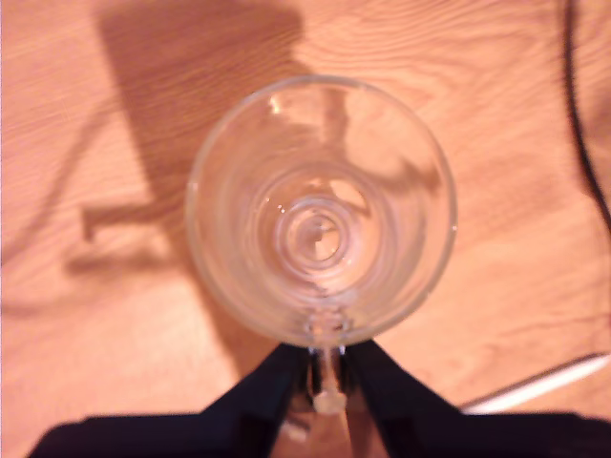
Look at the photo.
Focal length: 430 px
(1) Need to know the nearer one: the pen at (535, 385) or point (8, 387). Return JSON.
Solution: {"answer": "point (8, 387)"}
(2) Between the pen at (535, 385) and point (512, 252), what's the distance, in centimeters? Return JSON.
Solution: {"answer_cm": 9}
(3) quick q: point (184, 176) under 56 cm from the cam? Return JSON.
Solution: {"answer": true}
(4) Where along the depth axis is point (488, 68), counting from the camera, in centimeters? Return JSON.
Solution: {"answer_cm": 26}
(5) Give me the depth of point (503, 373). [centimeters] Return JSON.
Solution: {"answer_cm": 27}
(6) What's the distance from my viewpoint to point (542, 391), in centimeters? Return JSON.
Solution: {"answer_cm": 27}
